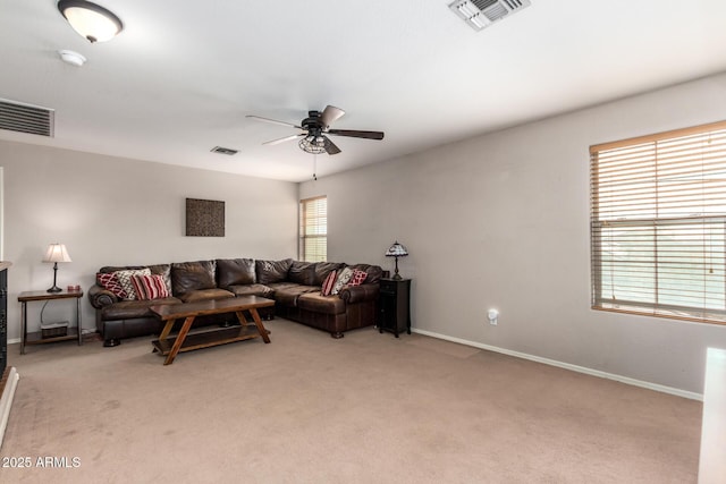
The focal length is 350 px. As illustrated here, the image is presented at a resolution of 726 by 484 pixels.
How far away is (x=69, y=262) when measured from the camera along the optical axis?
15.2 feet

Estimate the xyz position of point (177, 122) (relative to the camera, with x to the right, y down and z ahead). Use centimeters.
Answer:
(-196, -126, 373)

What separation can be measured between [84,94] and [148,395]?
2.58 metres

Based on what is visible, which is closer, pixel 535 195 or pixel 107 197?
pixel 535 195

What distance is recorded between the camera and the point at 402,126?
3.83m

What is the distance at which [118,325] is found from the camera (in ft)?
13.7

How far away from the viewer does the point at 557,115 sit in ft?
11.5

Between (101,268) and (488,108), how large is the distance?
5368 mm

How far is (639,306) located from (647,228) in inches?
27.1

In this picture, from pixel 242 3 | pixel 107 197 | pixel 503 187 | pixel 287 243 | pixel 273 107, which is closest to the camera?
pixel 242 3

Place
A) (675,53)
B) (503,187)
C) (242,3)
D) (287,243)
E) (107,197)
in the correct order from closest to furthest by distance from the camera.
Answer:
(242,3) → (675,53) → (503,187) → (107,197) → (287,243)

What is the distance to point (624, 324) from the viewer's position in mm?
3109

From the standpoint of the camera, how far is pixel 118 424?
92.6 inches

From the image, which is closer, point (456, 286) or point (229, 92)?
point (229, 92)

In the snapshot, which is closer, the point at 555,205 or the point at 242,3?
the point at 242,3

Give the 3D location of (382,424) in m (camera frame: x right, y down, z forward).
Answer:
(0.13, 1.22, 2.37)

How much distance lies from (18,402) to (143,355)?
1187mm

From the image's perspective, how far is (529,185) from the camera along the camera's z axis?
3738 millimetres

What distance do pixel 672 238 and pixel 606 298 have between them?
721mm

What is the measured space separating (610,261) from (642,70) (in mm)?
1592

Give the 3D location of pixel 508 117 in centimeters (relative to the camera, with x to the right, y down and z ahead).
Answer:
(147, -126, 357)

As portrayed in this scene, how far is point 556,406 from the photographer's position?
8.63 feet

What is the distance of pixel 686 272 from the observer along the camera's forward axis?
2875 millimetres
